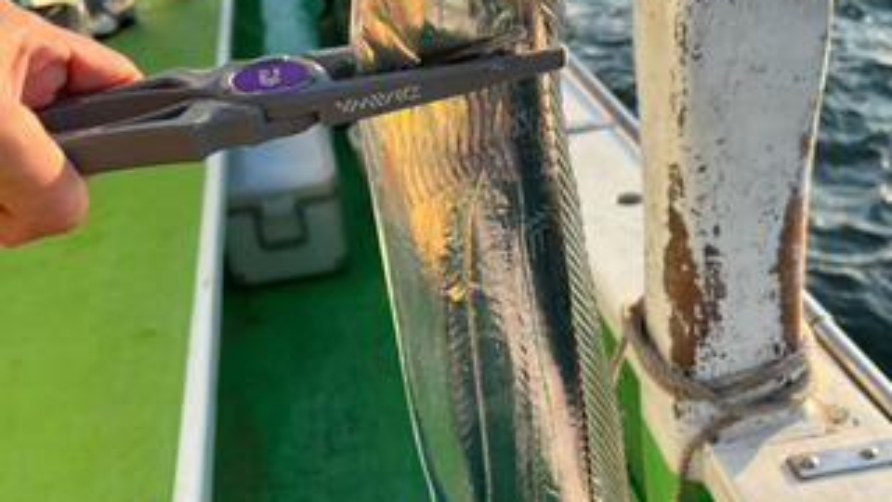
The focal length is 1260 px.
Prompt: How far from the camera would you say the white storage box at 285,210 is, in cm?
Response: 203 cm

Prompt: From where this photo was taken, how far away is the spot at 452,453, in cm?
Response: 89 cm

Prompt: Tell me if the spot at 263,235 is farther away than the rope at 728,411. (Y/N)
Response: Y

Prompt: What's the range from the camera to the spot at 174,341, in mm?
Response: 1426 mm

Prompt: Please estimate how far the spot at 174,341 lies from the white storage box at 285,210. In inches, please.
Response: 25 in

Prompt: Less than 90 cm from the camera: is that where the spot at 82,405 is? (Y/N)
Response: N

